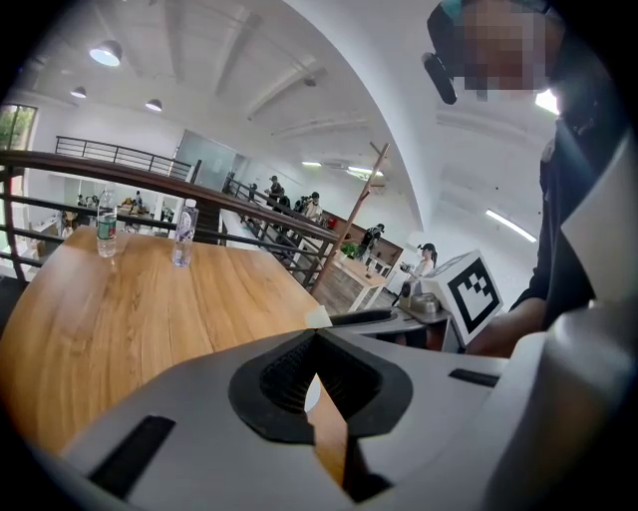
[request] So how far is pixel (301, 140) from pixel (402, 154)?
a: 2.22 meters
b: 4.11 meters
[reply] b: 4.11 meters
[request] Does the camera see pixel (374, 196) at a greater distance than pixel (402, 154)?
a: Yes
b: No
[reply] a: Yes
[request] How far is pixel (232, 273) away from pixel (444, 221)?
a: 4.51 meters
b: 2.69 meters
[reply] a: 4.51 meters
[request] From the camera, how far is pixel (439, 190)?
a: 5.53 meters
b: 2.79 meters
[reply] b: 2.79 meters
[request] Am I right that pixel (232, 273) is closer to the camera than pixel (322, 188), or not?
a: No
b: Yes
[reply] b: Yes
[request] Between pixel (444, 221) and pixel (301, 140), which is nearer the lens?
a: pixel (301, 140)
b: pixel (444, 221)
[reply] b: pixel (444, 221)
